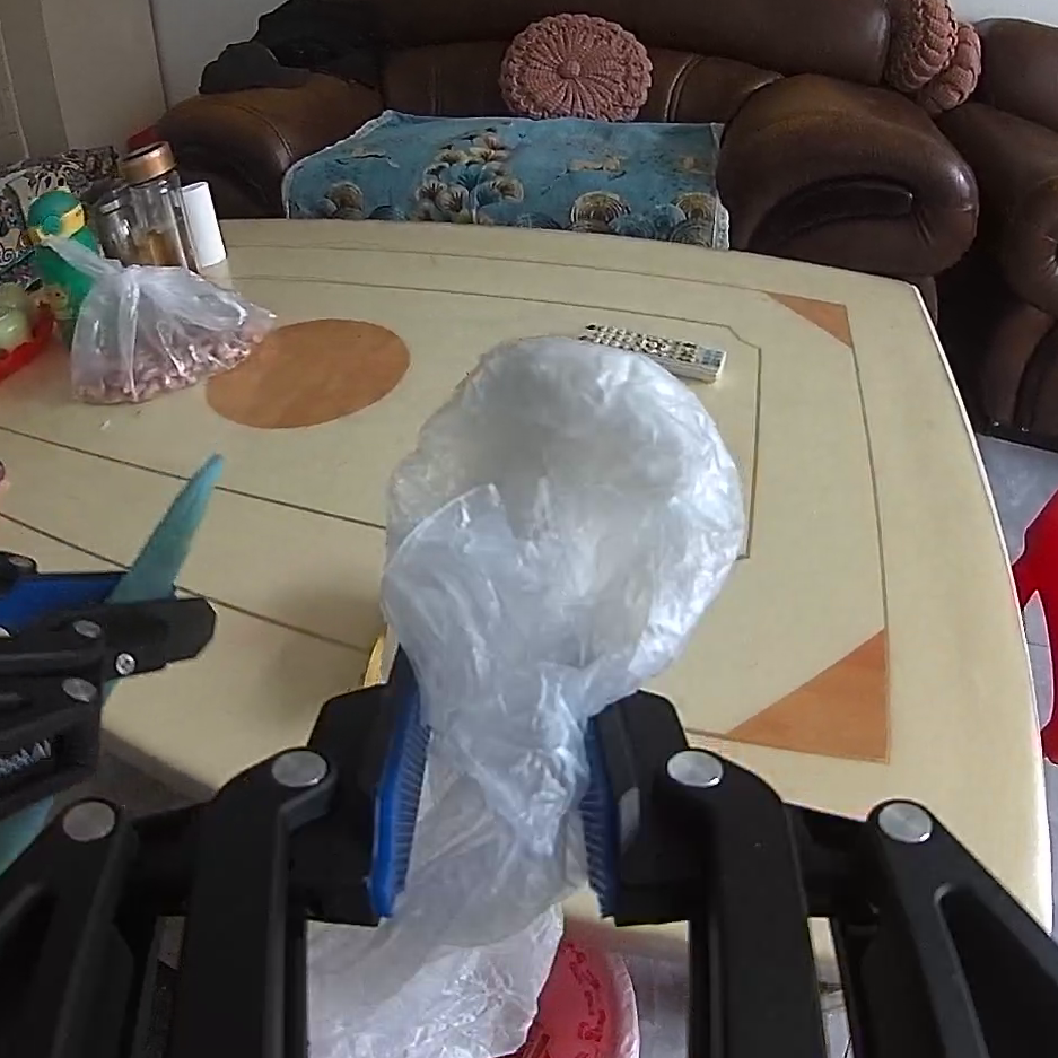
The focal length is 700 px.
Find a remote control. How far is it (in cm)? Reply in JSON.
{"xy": [696, 363], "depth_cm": 59.9}
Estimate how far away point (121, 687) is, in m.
0.39
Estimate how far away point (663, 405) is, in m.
0.11
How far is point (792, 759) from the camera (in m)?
0.33
